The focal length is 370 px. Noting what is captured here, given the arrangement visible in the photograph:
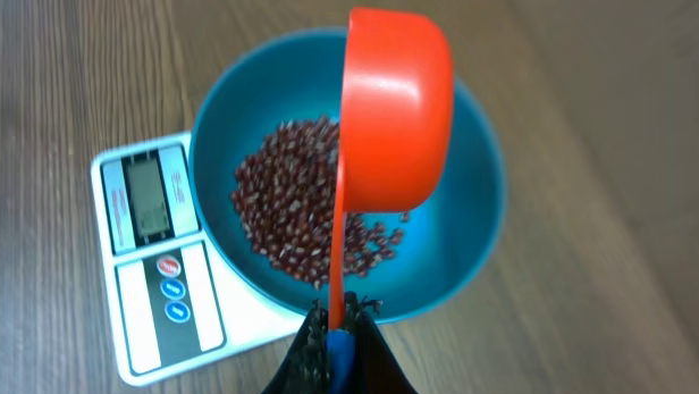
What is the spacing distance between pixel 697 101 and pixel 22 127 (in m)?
0.504

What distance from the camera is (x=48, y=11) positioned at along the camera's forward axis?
0.297 m

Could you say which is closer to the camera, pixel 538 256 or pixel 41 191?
pixel 41 191

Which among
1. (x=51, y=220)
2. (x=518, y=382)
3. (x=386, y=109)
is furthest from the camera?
(x=518, y=382)

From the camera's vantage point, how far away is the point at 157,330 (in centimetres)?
22.0

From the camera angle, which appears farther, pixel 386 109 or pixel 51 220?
pixel 51 220

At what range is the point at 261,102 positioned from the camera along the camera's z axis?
8.99 inches

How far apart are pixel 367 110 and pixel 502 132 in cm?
29.4

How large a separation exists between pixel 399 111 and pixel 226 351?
0.188 m

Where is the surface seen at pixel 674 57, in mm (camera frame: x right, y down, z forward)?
(259, -111, 290)

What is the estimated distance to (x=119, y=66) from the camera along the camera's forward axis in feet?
0.960

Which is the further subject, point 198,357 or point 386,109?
point 198,357

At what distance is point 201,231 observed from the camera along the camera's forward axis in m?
0.241

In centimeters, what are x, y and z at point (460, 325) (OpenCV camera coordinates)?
(8.4, 9.7, 27.8)

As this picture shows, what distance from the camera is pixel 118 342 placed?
21.6 cm

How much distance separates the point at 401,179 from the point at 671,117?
32.1 cm

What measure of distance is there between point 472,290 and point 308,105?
0.620 feet

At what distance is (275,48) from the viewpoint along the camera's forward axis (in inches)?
8.25

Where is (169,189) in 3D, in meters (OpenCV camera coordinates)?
(-0.121, -0.005, 0.247)

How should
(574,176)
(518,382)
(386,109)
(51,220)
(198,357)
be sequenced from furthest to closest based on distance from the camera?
(574,176)
(518,382)
(51,220)
(198,357)
(386,109)

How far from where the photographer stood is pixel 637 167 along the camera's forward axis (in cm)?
33.3

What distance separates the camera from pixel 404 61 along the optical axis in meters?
0.101

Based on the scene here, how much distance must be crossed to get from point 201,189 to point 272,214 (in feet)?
0.179
